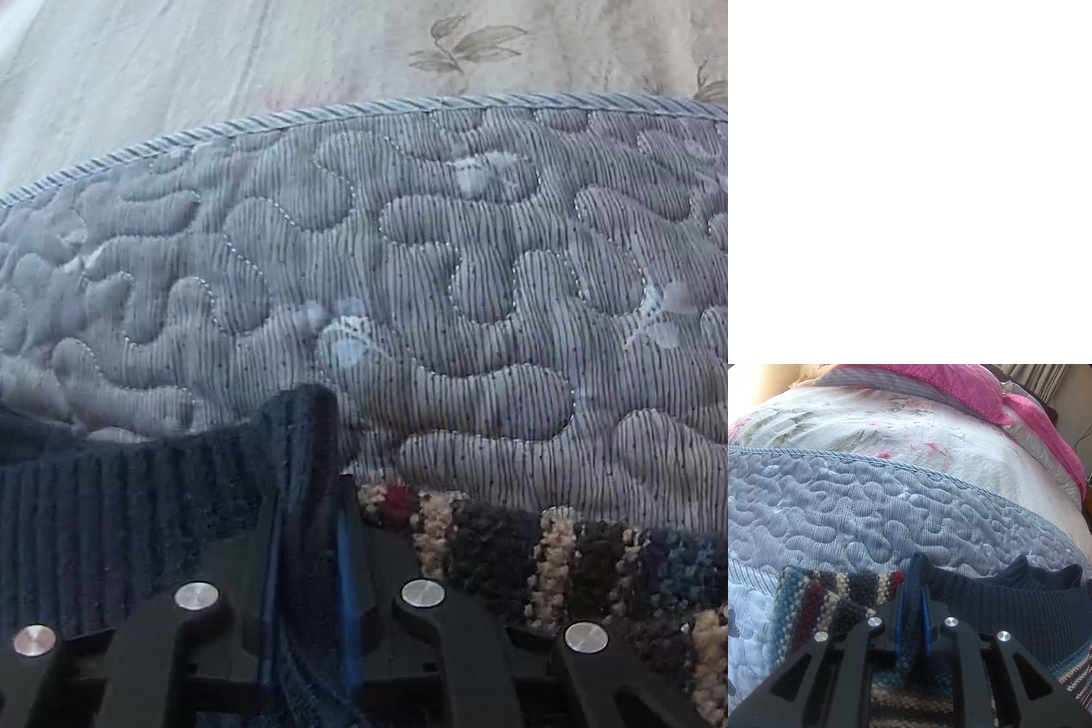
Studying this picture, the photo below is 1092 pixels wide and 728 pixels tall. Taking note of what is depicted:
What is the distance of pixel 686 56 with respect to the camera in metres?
0.16

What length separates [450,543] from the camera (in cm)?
10.8

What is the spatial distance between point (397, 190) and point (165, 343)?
0.271 feet

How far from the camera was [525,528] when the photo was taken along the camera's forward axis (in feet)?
0.35

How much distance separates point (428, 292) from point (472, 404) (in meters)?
0.03

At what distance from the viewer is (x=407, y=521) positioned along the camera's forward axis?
0.368 ft

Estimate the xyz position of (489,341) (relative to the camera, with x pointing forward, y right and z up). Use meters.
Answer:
(0.131, 0.031, 0.005)

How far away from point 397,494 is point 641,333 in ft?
0.24

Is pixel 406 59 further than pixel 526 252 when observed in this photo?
Yes

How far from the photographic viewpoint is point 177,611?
68 millimetres

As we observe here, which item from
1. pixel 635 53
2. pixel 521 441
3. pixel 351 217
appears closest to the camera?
pixel 521 441

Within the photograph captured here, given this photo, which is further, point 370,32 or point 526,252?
point 370,32

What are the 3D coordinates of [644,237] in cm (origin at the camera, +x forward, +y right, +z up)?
(13.1, 7.9, 3.5)

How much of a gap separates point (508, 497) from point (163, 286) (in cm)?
11.9

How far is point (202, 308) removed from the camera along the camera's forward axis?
0.497 ft

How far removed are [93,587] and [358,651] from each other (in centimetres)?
8.7

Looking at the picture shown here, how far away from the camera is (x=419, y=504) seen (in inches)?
4.47

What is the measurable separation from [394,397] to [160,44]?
0.714ft

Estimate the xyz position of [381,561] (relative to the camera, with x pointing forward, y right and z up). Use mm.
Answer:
(86, 3, -33)

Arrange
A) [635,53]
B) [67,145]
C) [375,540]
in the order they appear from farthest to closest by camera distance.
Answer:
[67,145] → [635,53] → [375,540]

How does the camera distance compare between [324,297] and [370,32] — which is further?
[370,32]

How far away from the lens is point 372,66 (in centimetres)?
18.4

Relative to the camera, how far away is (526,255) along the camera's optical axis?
0.446 feet
